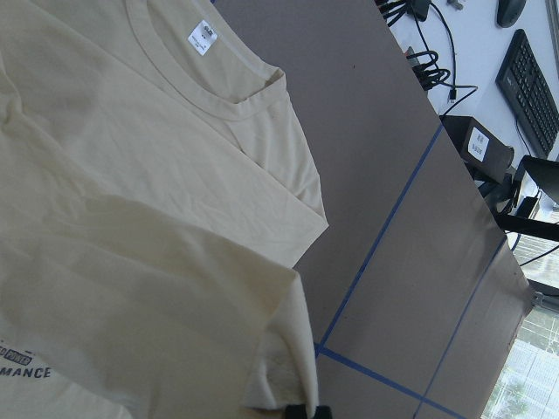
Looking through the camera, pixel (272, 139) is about 44.1 cm away.
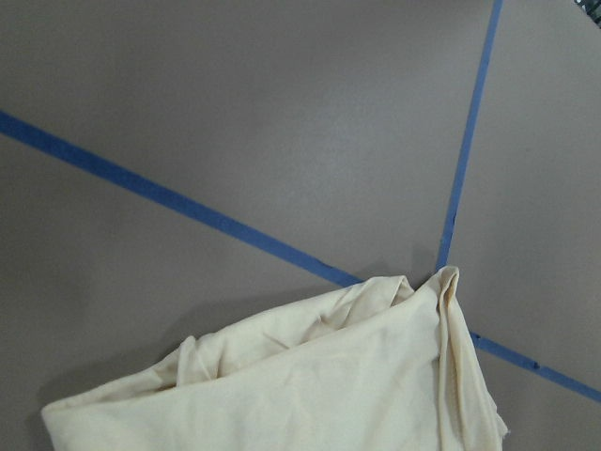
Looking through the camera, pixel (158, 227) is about 22.0 cm away.
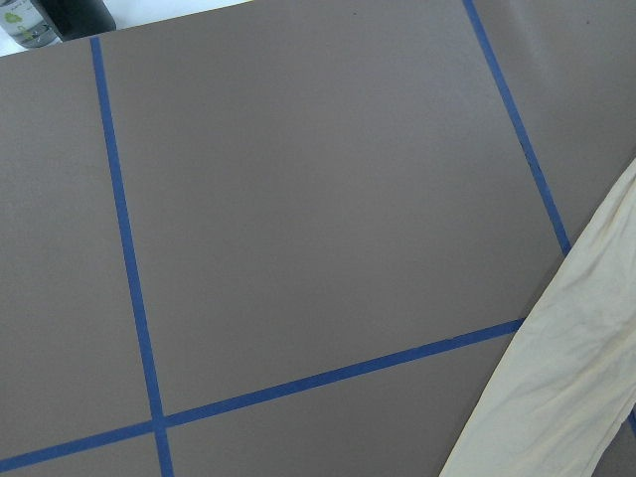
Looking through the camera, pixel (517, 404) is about 40.1 cm away.
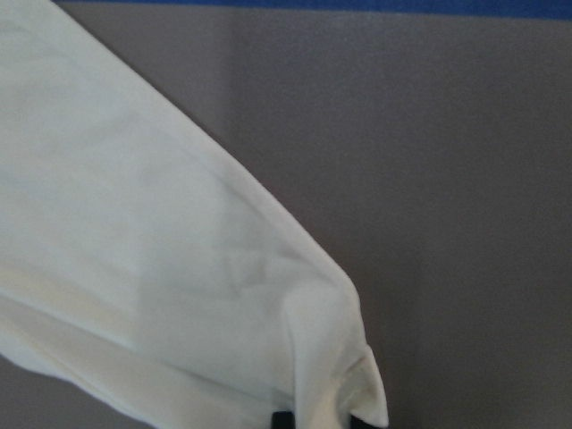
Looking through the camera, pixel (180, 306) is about 15.3 cm away.
